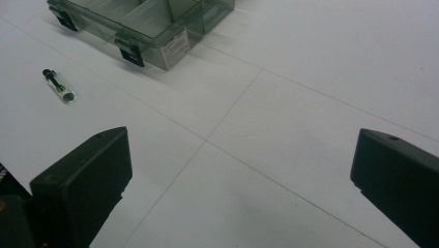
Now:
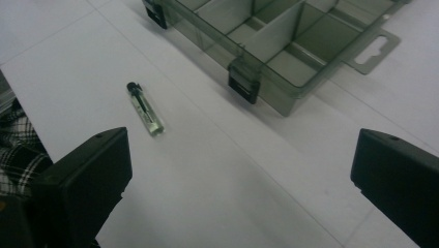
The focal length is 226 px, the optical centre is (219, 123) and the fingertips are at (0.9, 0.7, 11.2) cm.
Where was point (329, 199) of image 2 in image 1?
[197, 115]
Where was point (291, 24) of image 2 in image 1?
[163, 8]
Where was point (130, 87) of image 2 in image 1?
[45, 72]
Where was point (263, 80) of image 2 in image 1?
[140, 44]
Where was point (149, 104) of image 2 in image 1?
[62, 82]
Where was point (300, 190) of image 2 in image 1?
[176, 113]
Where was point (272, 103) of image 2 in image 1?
[156, 64]
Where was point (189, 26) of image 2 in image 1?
[91, 24]
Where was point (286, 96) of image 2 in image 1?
[155, 50]
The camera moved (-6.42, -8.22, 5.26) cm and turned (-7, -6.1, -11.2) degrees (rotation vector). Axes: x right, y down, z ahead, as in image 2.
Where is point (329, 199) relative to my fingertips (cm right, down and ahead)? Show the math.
Match in image 1: (197, 115)
Lens distortion: small
Without the rotation = (197, 115) rotated by (7, 6.1, 11.2) degrees = (226, 86)
Parallax in y = 86 - 199 = -113 px
Pixels from centre = 86 - 123 = -37 px
Depth = (focal length * move down - pixels from centre * move ahead) / parallax = (226 * (-8.22) - (-37) * 5.26) / (-113) = (-1857.72 - (-194.62)) / (-113) = -1663.1 / (-113) = 14.7 cm
Right of the camera: about 7.3 cm
Down from the camera: about 5.0 cm
Offset = (right, down, depth) - fingertips = (7.3, 5.0, 14.7) - (0.9, 0.7, 11.2) = (6.4, 4.3, 3.5) cm
Between the fingers? no
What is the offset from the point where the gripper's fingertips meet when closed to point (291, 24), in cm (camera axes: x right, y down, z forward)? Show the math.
Match in image 1: (163, 8)
Lens distortion: small
Without the rotation = (163, 8) rotated by (7, 6.1, 11.2) degrees = (212, -34)
Parallax in x = 212 - 291 = -79 px
Pixels from centre = 212 - 219 = -7 px
Depth = (focal length * move right - pixels from centre * move ahead) / parallax = (226 * (-6.42) - (-7) * 5.26) / (-79) = (-1450.92 - (-36.82)) / (-79) = -1414.1 / (-79) = 17.9 cm
Right of the camera = (x - centre x) * depth / focal length = (291 - 219) * 17.9 / 226 = 5.7 cm
Down from the camera = (y - centre y) * depth / focal length = (24 - 123) * 17.9 / 226 = -7.8 cm
Offset = (right, down, depth) - fingertips = (5.7, -7.8, 17.9) - (0.9, 0.7, 11.2) = (4.8, -8.5, 6.7) cm
Between the fingers? no
